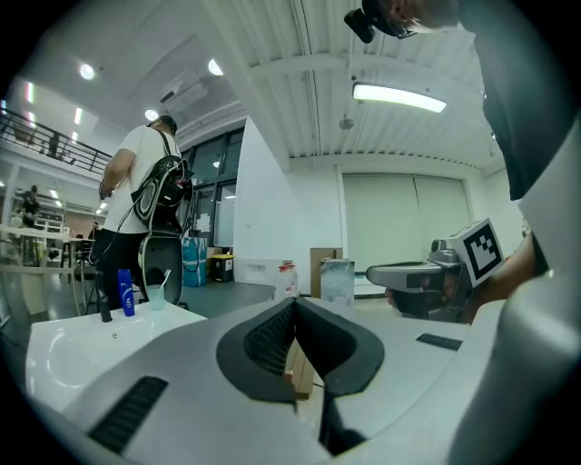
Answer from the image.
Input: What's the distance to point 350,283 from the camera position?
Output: Approximately 1797 mm.
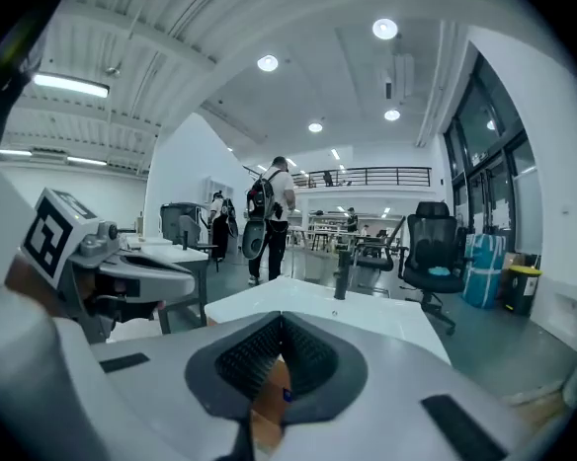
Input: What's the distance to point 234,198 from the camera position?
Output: Approximately 4153 mm.
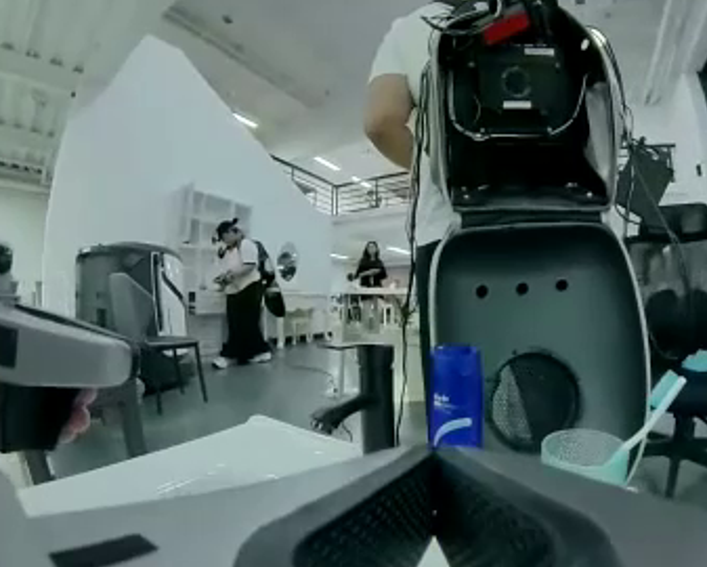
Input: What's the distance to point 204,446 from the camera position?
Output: Approximately 467 mm.
